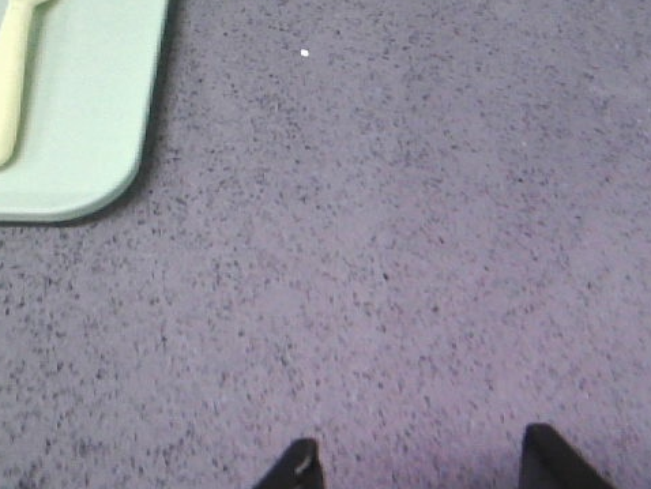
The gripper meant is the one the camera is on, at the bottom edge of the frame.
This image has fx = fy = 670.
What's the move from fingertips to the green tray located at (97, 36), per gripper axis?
167 mm left, 75 mm up, 270 mm forward

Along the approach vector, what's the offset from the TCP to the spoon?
246 mm

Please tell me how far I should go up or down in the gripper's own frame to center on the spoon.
62 mm up

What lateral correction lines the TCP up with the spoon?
203 mm left

